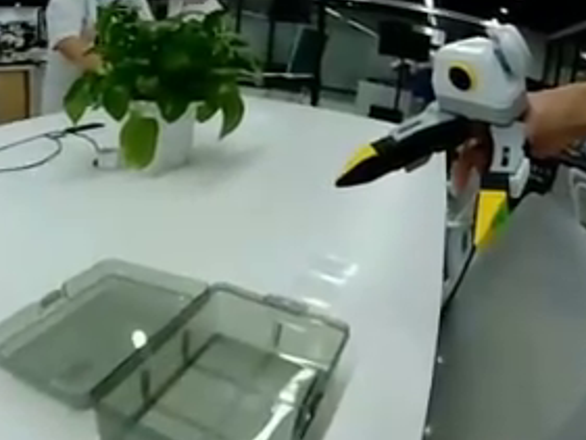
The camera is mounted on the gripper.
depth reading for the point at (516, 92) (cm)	35.5
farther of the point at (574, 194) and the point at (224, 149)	point at (574, 194)
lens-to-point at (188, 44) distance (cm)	67.3
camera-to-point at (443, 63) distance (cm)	36.9
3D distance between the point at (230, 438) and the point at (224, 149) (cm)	79.4
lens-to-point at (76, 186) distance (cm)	64.1
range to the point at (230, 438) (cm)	25.5
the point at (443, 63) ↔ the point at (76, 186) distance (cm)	56.0
